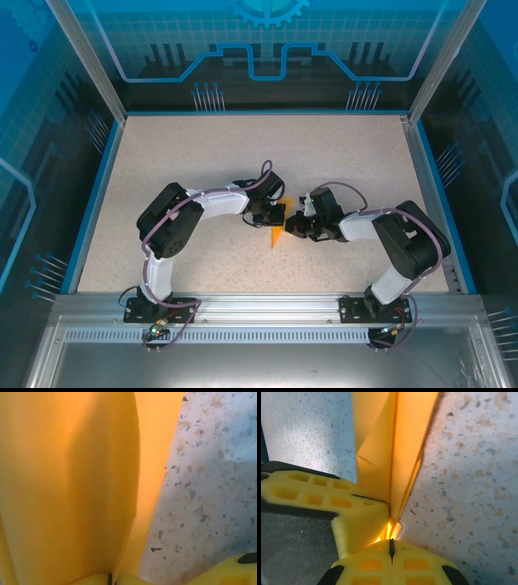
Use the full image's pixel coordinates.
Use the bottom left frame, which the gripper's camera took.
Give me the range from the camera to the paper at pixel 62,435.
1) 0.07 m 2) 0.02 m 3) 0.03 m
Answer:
1
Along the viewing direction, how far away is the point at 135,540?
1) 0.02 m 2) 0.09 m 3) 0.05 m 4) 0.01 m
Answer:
2
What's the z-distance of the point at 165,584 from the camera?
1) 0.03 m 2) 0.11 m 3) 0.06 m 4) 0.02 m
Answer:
2
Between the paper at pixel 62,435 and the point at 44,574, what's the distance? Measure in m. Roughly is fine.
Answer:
0.04 m
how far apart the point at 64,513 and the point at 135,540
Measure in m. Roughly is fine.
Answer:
0.03 m
